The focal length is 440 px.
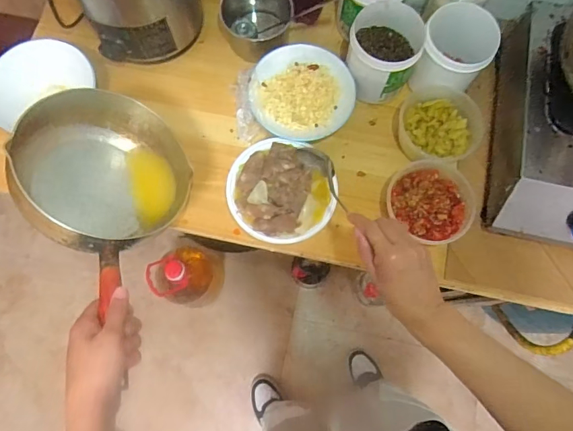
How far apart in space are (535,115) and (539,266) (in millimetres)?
233

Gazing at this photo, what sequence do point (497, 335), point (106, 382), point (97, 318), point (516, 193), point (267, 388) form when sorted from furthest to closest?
point (497, 335) > point (267, 388) > point (516, 193) > point (97, 318) > point (106, 382)

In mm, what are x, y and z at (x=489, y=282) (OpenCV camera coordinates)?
(319, 106, 691)

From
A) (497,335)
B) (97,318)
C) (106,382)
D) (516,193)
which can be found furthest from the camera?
(497,335)

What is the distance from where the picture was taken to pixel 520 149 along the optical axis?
611 mm

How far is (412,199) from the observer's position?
68.6 centimetres

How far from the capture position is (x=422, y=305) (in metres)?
0.46

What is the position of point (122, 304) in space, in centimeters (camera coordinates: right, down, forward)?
(-16.6, 9.0, 44.9)

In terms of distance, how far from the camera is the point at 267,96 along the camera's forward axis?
28.27 inches

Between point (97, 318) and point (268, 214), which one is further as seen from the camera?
point (268, 214)

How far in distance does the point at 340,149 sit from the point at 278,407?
0.80 m

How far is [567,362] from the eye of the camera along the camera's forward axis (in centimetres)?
136.0

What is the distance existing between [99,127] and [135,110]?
5.7 cm

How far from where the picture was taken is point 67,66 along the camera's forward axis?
0.70 metres

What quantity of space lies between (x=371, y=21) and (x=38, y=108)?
0.49 metres

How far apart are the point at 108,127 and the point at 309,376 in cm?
104.6

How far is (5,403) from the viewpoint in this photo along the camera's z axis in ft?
4.27

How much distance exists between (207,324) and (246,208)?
0.78 meters

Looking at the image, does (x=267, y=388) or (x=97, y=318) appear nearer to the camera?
(x=97, y=318)

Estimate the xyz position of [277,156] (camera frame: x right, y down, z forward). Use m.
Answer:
(-0.013, -0.091, 0.679)

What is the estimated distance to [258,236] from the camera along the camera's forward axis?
66.7cm

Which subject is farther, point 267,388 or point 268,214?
point 267,388

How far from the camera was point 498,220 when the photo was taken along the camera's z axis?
0.64 meters
